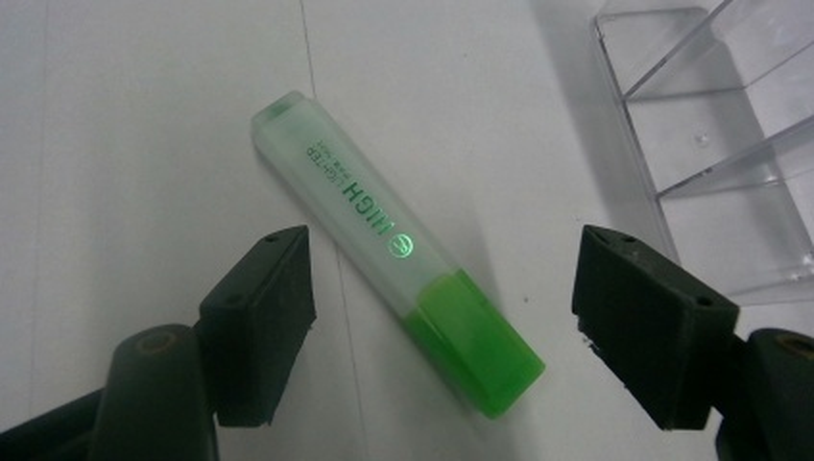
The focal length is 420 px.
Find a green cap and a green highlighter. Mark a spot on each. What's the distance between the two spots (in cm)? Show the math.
Green cap: pixel (461, 331), depth ~ 12.2 cm
Green highlighter: pixel (484, 360), depth ~ 12.1 cm
Difference in the image plane ~ 1.0 cm
Depth difference = 12.2 - 12.1 = 0.1 cm
Distance = sqrt(difference in the image plane**2 + depth difference**2) = sqrt(1.0**2 + 0.1**2) = 1.0 cm
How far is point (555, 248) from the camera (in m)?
0.15
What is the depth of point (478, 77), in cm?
16.4
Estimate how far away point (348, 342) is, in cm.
13.3
